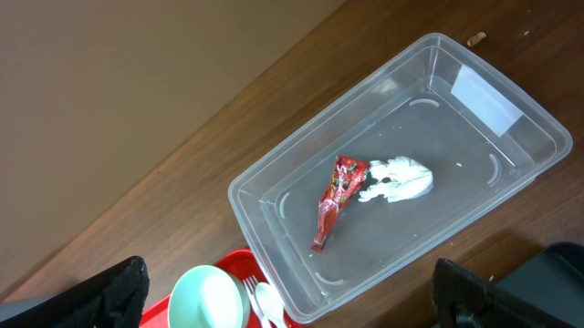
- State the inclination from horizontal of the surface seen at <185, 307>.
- 61 deg.
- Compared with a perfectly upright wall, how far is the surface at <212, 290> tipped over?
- 70 deg.
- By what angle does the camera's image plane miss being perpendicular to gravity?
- 26 deg.
